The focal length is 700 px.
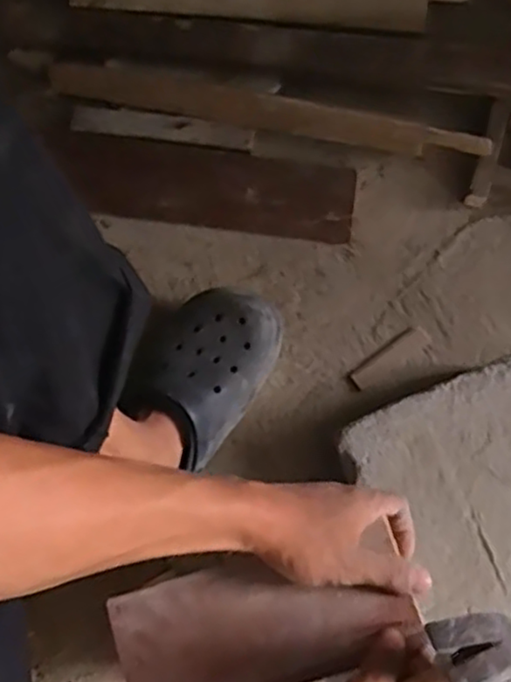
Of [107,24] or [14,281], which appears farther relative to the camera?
[107,24]

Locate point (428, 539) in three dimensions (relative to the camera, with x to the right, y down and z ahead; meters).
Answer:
(0.152, 0.172, 0.635)

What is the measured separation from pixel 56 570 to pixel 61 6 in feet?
2.193

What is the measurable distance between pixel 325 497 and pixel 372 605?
0.078 meters

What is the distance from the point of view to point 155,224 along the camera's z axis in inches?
30.27

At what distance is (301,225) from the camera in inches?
29.70

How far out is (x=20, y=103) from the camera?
77.0 centimetres

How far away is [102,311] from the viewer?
1.604 ft

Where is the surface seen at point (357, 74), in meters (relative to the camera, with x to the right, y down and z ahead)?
(0.119, -0.309, 0.793)

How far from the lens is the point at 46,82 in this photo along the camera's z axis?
785 mm

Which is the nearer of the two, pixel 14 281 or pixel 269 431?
pixel 14 281

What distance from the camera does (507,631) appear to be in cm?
42.4

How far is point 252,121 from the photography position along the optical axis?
779mm

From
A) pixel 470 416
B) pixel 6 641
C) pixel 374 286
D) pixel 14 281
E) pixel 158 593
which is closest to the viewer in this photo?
pixel 14 281

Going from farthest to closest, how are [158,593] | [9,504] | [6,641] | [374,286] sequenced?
[374,286] → [158,593] → [6,641] → [9,504]

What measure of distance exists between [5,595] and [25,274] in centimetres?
16.2

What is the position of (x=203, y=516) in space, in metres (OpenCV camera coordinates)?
(-0.030, 0.100, 0.415)

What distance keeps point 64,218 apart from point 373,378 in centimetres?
39.9

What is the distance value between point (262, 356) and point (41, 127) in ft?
1.204

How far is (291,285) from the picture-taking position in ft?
2.495

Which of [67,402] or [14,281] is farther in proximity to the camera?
[67,402]

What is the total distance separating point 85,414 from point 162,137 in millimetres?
394

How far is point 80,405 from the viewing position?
19.15 inches
